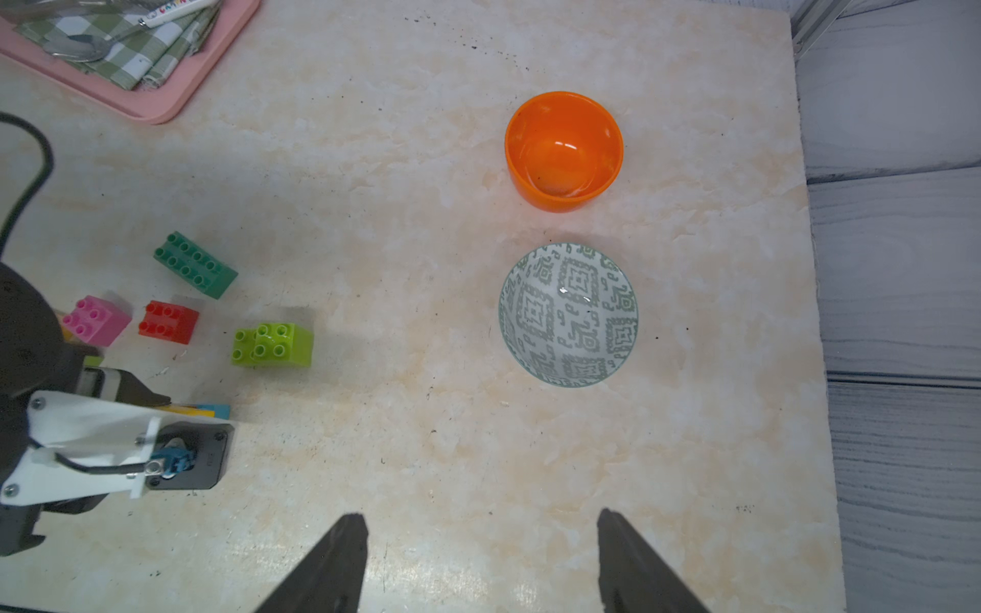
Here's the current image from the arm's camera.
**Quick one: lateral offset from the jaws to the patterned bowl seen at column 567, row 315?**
right: 7.6 cm

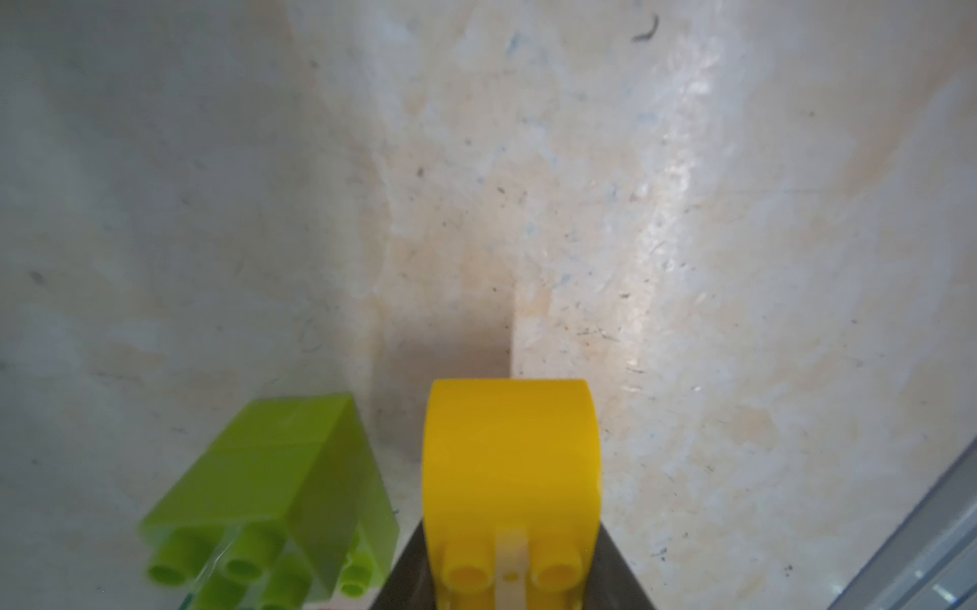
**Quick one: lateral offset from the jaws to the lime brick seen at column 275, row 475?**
left: 5.2 cm

